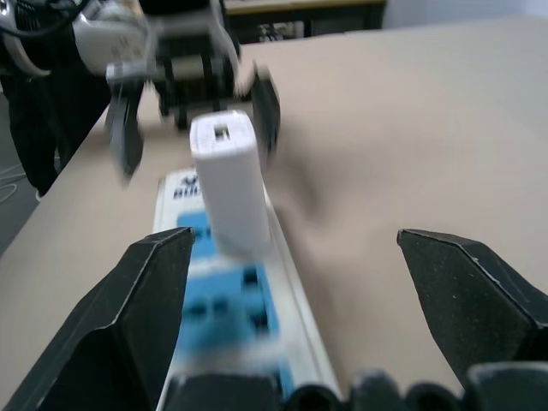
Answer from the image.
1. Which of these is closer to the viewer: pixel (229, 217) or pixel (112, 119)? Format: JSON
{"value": "pixel (229, 217)"}
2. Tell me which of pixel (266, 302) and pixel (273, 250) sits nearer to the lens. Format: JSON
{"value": "pixel (266, 302)"}
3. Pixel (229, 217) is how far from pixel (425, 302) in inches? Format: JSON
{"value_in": 2.9}
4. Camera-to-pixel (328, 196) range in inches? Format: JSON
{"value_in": 8.5}
